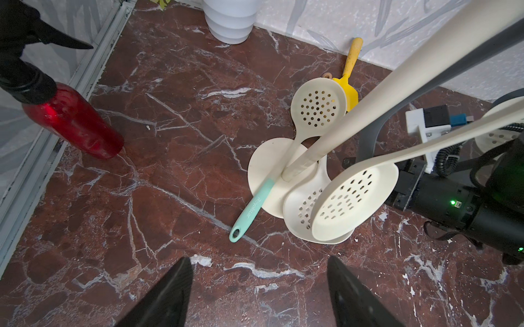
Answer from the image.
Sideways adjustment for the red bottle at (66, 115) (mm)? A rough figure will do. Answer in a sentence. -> The lateral move that lines the hand up with the red bottle at (66, 115) is 205 mm to the left.
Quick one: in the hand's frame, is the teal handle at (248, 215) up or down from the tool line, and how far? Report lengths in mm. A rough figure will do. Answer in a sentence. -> In gripper coordinates, the vertical correction needed to align with the teal handle at (248, 215) is 105 mm down.
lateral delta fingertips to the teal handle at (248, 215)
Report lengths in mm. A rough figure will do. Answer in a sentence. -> The side offset from the fingertips to the teal handle at (248, 215) works out to 19 mm to the left.
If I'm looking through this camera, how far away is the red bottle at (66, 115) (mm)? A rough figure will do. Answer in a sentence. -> As far as I can tell, the red bottle at (66, 115) is 194 mm from the camera.
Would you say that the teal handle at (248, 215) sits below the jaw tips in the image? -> No.
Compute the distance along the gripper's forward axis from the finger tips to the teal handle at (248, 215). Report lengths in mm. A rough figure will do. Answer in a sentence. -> Along the gripper's pointing direction, the teal handle at (248, 215) lies ahead of the fingertips by 153 mm.
